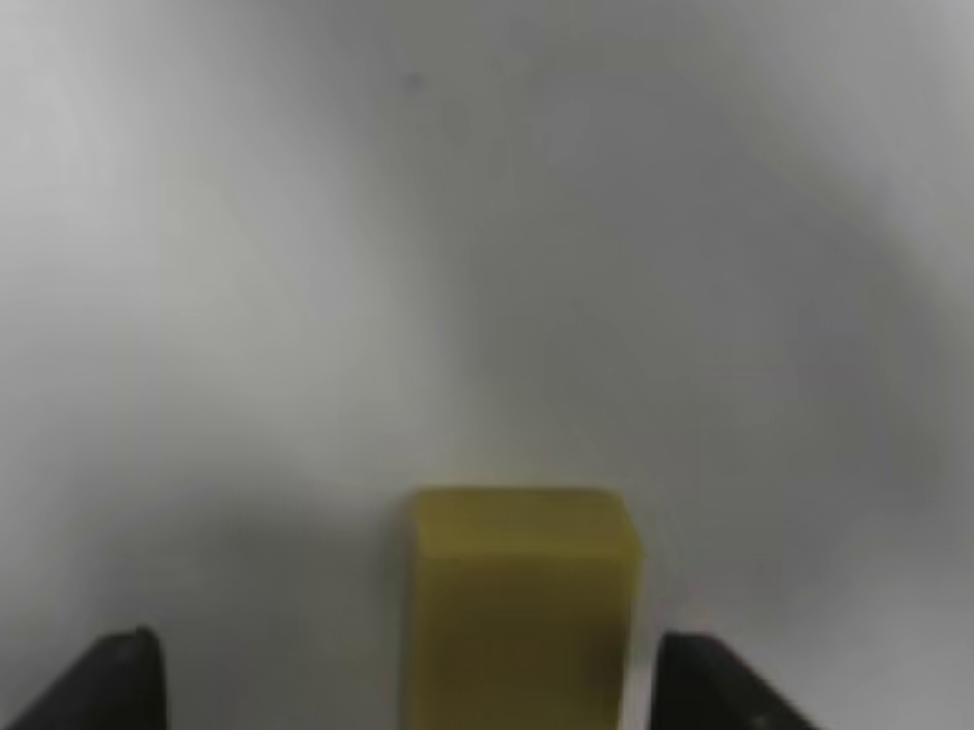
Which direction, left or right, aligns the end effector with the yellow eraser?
right

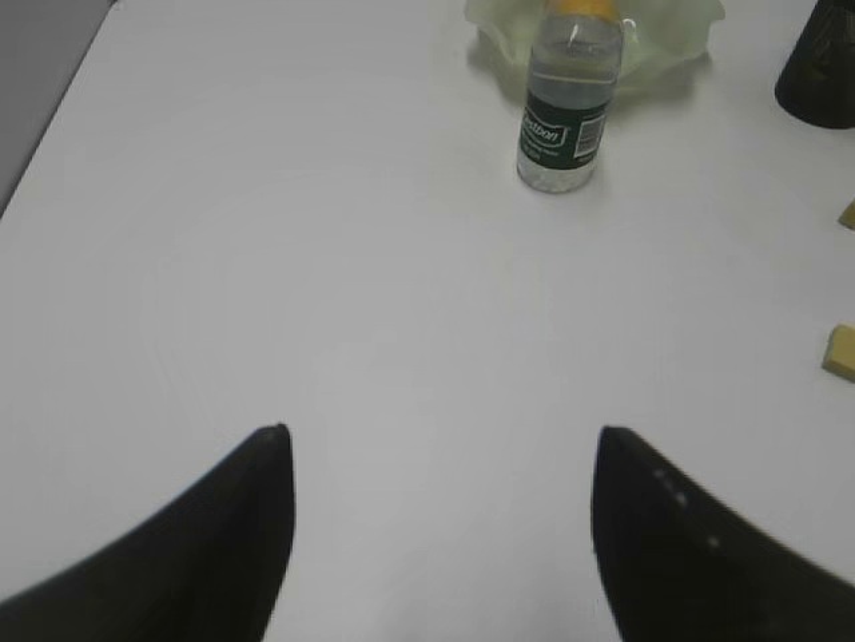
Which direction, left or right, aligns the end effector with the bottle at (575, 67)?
right

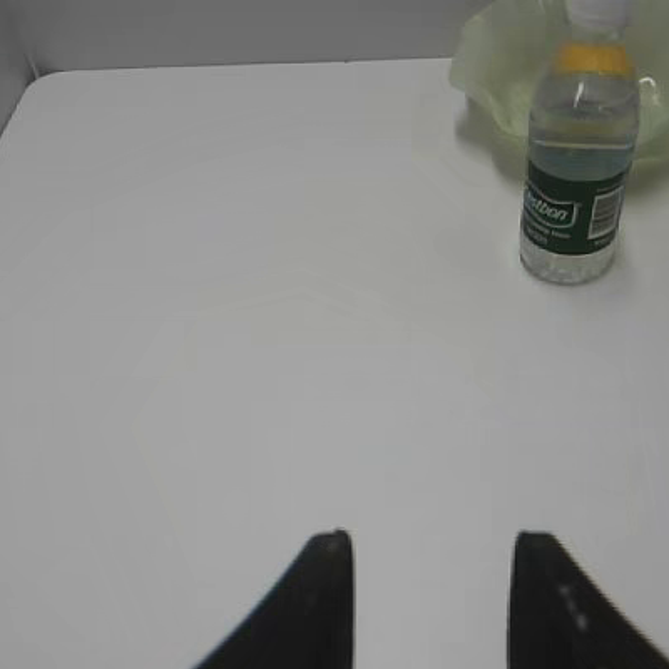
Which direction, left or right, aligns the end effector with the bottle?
right

